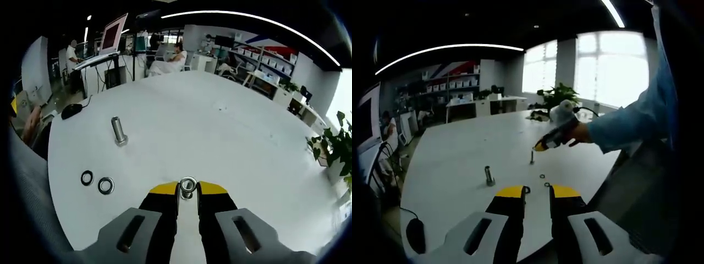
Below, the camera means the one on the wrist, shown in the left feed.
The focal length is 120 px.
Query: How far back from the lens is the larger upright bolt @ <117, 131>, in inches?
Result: 8.5
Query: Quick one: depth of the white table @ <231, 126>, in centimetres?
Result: 34.5
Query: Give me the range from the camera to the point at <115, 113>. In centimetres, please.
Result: 32.7
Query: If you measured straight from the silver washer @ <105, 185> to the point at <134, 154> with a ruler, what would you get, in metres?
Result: 0.091
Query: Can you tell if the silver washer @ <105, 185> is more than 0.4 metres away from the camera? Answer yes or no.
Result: No
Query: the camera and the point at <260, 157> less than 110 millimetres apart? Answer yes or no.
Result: No
